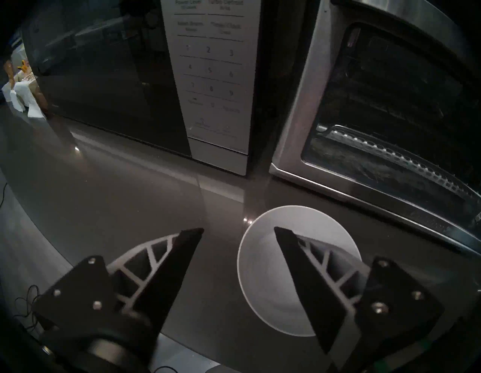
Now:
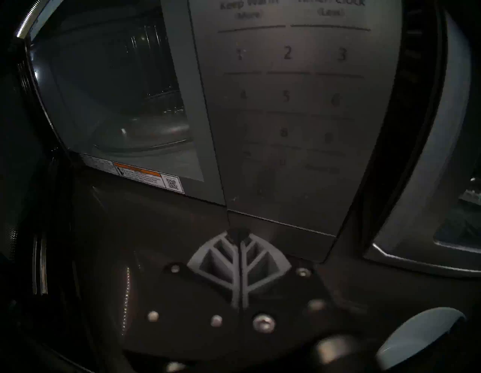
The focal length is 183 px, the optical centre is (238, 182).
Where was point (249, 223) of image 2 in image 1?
[200, 146]
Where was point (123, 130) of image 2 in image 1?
hidden
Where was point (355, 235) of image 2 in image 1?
hidden
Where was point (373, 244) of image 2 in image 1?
[271, 162]
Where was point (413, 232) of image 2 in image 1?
[287, 152]
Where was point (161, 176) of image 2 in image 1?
hidden
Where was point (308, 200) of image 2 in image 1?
[228, 129]
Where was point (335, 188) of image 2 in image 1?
[239, 121]
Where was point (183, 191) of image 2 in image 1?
hidden
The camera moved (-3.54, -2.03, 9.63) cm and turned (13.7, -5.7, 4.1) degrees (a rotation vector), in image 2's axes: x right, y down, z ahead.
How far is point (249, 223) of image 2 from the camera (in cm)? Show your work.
Same point in image 1: (200, 146)
Lens distortion: small
Corrected for the turn = (200, 146) rotated by (-13.7, 5.7, -4.1) degrees = (218, 192)
Parallax in x = 218 - 249 = -31 px
Pixels from centre = 218 - 238 = -20 px
Depth = (focal length * move right - pixels from centre * move ahead) / parallax = (183 * (-3.54) - (-20) * 9.63) / (-31) = (-647.82 - (-192.6)) / (-31) = -455.22 / (-31) = 14.7 cm
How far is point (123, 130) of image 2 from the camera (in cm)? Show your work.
Same point in image 1: hidden, so can't triangulate
Depth ~ 32.1 cm
